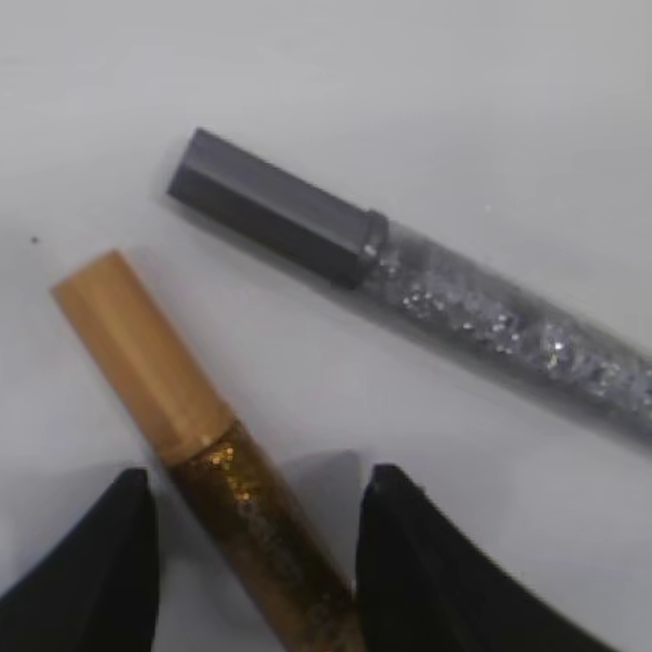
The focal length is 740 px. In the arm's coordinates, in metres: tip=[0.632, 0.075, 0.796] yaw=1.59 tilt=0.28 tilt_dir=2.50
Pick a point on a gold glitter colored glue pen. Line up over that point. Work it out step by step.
Gold glitter colored glue pen: at (212, 468)
Where the gripper would land: (254, 489)
Offset right in the picture ≈ -0.009 m
Offset up in the picture ≈ 0.008 m
Picture right, in the arm's axes = (cos(yaw), sin(yaw)) = (cos(1.59), sin(1.59)) = (-0.019, 1.000)
Picture up, in the arm's axes = (-sin(yaw), cos(yaw)) = (-1.000, -0.019)
Move = offset right × picture right + offset up × picture up = -0.009 × (-0.019, 1.000) + 0.008 × (-1.000, -0.019) = (-0.008, -0.009) m
Goal = tip + move = (0.632, 0.075) + (-0.008, -0.009) = (0.624, 0.066) m
Length of the move = √((-0.008)² + (-0.009)²) = 0.012 m
Lined up already (within 0.02 m)? 0.012 < 0.02, so yes
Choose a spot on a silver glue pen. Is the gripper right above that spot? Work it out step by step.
Silver glue pen: at (485, 325)
Where the gripper would land: (254, 489)
Offset right in the picture ≈ 0.037 m
Offset up in the picture ≈ 0.027 m
Picture right, in the arm's axes = (cos(yaw), sin(yaw)) = (cos(1.59), sin(1.59)) = (-0.019, 1.000)
Picture up, in the arm's axes = (-sin(yaw), cos(yaw)) = (-1.000, -0.019)
Move = offset right × picture right + offset up × picture up = 0.037 × (-0.019, 1.000) + 0.027 × (-1.000, -0.019) = (-0.028, 0.036) m
Goal = tip + move = (0.632, 0.075) + (-0.028, 0.036) = (0.604, 0.111) m
Length of the move = √((-0.028)² + 0.036²) = 0.046 m
Lined up (within 0.02 m)? 0.046 ≥ 0.02, so no
